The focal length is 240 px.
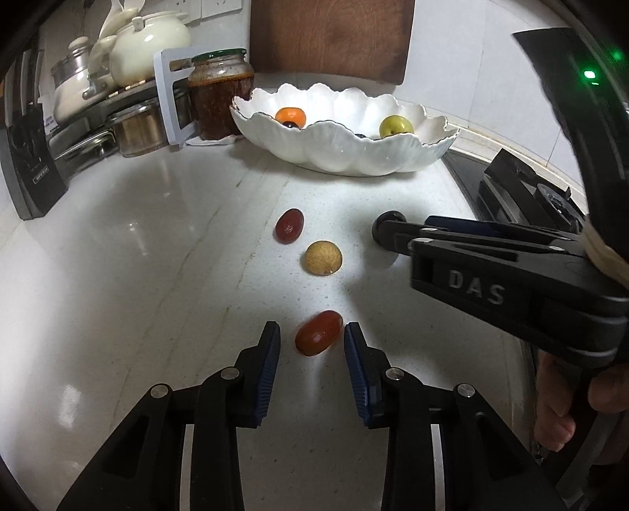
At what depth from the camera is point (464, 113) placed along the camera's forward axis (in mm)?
326

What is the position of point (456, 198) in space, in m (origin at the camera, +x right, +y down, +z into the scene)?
(0.169, -0.079, 0.238)

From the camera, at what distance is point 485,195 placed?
24.7cm

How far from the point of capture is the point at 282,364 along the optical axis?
0.119 meters

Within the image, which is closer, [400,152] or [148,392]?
[148,392]

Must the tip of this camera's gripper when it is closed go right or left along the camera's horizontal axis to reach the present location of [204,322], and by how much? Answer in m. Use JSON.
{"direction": "left", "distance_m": 0.064}

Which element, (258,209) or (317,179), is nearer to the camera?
(258,209)

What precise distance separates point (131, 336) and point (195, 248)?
8.2cm

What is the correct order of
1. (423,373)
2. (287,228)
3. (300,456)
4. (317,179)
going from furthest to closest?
(317,179), (287,228), (423,373), (300,456)

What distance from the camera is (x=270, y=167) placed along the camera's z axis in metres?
0.255

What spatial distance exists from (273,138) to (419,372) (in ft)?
0.698

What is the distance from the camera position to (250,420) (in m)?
0.061

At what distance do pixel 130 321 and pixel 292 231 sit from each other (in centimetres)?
13.2

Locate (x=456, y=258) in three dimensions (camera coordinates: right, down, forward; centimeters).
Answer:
(4.3, -0.2, 6.2)

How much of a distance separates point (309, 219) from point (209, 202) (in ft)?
0.327

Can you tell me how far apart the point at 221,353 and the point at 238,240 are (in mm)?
89

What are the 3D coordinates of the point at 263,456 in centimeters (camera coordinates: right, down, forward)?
(-2.2, 8.9, 8.7)

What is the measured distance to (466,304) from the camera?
0.205ft

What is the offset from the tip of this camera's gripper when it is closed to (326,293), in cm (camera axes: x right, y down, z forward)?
(1.0, -1.8, 1.9)

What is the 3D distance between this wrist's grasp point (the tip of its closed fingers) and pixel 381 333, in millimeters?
41

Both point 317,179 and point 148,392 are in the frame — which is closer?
point 148,392

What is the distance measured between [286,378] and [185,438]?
6.5cm

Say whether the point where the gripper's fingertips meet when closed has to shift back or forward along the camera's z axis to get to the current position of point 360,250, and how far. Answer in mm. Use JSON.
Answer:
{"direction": "forward", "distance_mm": 45}

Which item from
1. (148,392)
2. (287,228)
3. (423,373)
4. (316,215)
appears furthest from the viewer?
(316,215)

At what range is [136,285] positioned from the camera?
0.145m

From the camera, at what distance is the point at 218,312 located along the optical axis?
13.7 centimetres

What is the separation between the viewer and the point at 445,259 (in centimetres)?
6.6
